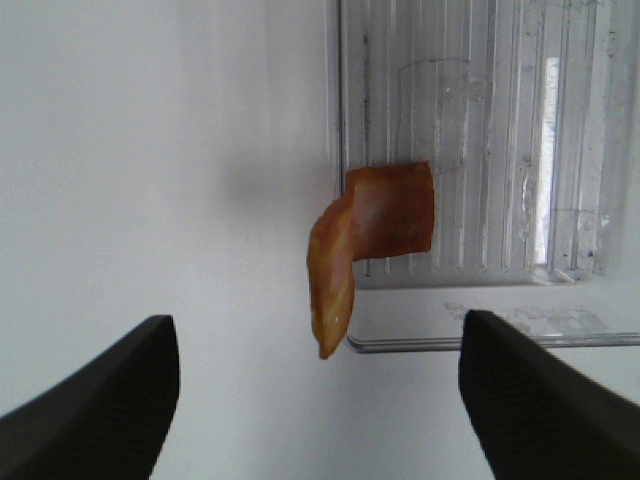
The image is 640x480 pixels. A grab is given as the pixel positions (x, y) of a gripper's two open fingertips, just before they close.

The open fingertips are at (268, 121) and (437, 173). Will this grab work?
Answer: No

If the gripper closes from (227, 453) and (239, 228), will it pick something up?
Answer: No

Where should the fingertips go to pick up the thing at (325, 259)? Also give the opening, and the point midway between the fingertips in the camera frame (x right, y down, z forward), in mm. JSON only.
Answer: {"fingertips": [[272, 261], [381, 264]], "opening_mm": 38, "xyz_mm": [3, 16, 170]}

